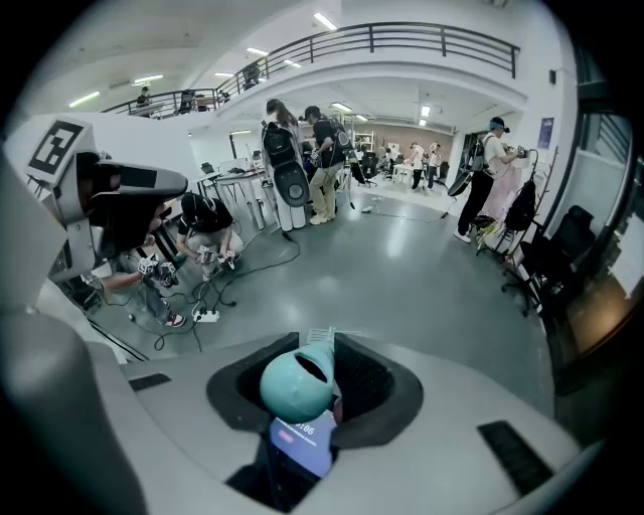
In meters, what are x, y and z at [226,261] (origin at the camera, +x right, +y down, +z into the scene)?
(-0.864, 0.042, 1.243)

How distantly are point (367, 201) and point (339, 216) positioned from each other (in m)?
0.976

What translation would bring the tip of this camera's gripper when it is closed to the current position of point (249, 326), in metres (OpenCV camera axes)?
(-0.510, 0.439, 0.848)

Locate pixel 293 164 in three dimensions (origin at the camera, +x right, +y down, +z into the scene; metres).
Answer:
(-0.273, -0.859, 1.281)

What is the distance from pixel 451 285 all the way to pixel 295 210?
1.863 m

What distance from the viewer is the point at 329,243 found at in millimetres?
1689

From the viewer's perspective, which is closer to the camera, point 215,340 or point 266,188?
point 215,340

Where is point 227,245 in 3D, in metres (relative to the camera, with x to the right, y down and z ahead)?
(-0.882, -0.098, 1.283)

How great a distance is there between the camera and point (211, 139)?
4236mm

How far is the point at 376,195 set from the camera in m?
3.152

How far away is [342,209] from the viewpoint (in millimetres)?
2444

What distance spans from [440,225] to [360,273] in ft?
6.081

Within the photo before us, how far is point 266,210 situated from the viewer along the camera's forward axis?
2.486 metres

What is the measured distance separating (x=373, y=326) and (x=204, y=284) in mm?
1539

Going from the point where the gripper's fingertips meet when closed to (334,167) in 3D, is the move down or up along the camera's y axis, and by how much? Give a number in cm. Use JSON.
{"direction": "up", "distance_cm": 102.8}

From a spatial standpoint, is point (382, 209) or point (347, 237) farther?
point (382, 209)

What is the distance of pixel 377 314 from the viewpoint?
1019 mm

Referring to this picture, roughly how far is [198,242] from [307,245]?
1080 mm

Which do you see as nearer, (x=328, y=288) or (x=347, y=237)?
(x=328, y=288)

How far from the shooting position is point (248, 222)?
219.3 cm

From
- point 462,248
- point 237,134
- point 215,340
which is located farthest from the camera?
point 237,134

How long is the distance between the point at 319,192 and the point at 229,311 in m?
1.530

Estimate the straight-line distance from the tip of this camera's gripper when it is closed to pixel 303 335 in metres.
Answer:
0.937

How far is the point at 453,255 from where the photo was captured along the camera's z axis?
150.1cm

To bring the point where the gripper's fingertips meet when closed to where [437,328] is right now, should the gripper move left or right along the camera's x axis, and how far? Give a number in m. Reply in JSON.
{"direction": "right", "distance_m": 0.834}

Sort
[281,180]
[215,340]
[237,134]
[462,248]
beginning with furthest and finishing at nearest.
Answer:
1. [237,134]
2. [462,248]
3. [281,180]
4. [215,340]

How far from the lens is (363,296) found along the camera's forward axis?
45.20 inches
